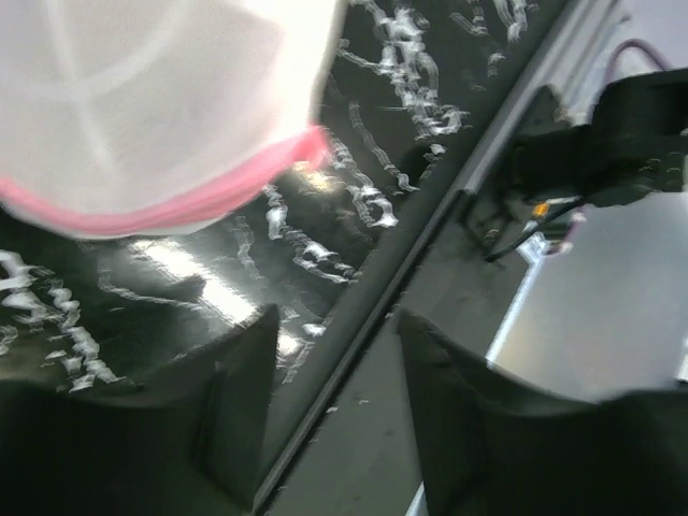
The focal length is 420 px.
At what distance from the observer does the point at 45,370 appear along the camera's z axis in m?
0.22

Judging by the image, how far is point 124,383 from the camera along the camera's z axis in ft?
0.78

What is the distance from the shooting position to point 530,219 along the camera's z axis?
41.8 cm

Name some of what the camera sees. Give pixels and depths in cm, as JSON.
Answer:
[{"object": "bag", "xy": [140, 106], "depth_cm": 10.7}]

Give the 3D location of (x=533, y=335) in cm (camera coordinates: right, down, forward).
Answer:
(19.7, 7.7, 43.7)

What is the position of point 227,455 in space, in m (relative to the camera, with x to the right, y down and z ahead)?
(-0.024, 0.039, 0.085)

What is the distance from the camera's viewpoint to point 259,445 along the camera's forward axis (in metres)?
0.11

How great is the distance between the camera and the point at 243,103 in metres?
0.10

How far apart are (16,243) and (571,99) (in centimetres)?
52.6

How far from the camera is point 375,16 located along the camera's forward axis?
1.082ft

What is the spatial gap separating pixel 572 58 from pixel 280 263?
0.43 m

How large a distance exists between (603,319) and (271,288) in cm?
43.5

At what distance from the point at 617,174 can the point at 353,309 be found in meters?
0.22

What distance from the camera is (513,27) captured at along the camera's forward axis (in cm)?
42.1

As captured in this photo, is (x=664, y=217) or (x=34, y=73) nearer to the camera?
(x=34, y=73)

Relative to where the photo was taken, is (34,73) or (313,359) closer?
(34,73)

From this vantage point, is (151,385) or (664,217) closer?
(151,385)

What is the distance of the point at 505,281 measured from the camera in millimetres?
409
